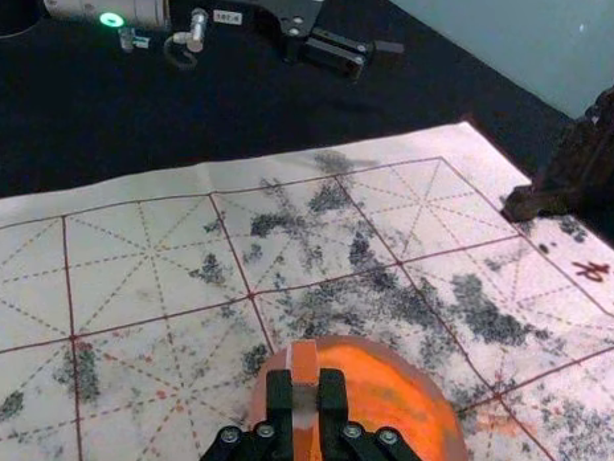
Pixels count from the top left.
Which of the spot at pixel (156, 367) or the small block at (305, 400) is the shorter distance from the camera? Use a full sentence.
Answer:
Looking at the spot at pixel (156, 367) and the small block at (305, 400), what sits nearer the lens is the small block at (305, 400).
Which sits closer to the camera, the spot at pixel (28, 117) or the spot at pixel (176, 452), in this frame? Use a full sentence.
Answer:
In the comparison between the spot at pixel (28, 117) and the spot at pixel (176, 452), the closer to the camera is the spot at pixel (176, 452).
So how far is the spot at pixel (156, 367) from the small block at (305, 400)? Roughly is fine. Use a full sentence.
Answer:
Measured point to point, the spot at pixel (156, 367) and the small block at (305, 400) are 13 cm apart.
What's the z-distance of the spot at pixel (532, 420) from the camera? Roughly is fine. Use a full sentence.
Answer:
The spot at pixel (532, 420) lies at roughly 26 cm from the camera.
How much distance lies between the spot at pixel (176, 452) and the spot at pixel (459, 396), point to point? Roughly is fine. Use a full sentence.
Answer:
Between the spot at pixel (176, 452) and the spot at pixel (459, 396), the distance is 14 cm.
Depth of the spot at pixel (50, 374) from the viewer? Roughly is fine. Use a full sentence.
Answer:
As far as I can tell, the spot at pixel (50, 374) is 25 cm from the camera.
